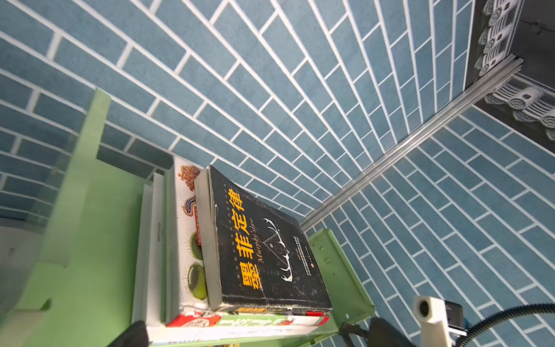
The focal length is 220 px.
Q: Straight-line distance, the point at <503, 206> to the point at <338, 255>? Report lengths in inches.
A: 16.8 inches
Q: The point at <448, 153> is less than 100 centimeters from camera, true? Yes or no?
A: Yes
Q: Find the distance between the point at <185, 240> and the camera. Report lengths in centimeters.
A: 19.9 centimeters
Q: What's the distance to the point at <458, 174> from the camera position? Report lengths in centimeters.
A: 66.8 centimeters
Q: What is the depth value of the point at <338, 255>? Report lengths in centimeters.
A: 51.3 centimeters
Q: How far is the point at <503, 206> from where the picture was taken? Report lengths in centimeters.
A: 59.4 centimeters
